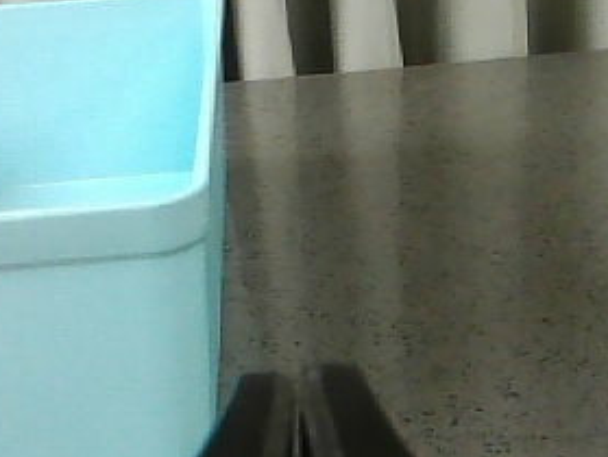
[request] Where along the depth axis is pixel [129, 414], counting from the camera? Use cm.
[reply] It's 29.6 cm away.
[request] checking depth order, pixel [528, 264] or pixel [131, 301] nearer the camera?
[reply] Pixel [131, 301] is closer to the camera.
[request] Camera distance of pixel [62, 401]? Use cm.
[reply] It's 29.3 cm away.
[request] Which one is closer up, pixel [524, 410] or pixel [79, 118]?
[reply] I'd say pixel [524, 410].
